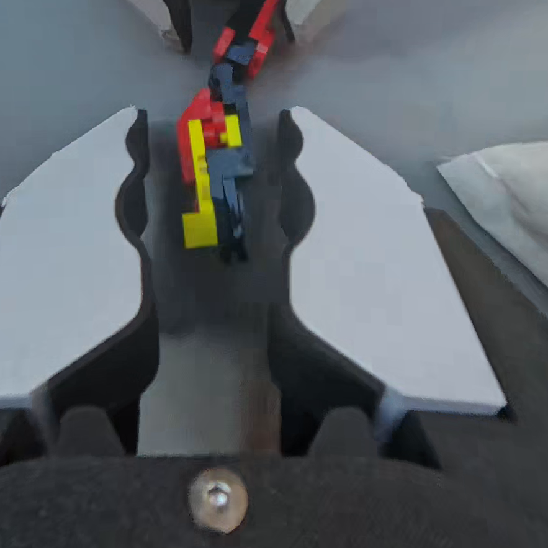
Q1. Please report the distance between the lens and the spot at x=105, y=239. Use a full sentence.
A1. The scene depth at the spot at x=105, y=239 is 0.083 meters.

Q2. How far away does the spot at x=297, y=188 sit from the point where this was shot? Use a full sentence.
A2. By my estimate, the spot at x=297, y=188 is 0.100 meters from the camera.

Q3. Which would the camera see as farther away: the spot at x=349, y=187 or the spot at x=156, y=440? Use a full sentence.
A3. Between the spot at x=349, y=187 and the spot at x=156, y=440, the more distant from the lens is the spot at x=156, y=440.

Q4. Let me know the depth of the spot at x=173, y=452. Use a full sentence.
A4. The estimated depth of the spot at x=173, y=452 from the camera is 0.160 meters.

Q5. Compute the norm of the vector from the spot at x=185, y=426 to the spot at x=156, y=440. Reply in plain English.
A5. Straight-line distance, the spot at x=185, y=426 to the spot at x=156, y=440: 0.009 meters.

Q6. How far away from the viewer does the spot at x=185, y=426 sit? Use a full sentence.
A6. The picture puts the spot at x=185, y=426 at a depth of 0.159 meters.

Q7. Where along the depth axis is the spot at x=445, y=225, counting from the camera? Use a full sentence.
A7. The camera is separated from the spot at x=445, y=225 by 0.094 meters.

